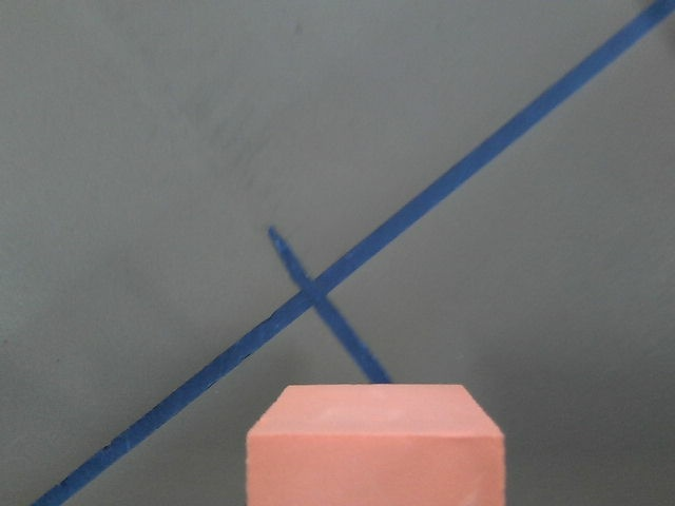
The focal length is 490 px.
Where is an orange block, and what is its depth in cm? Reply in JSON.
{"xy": [331, 445], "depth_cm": 11.8}
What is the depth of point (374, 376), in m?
0.25
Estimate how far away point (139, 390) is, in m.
0.25
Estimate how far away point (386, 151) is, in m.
0.25
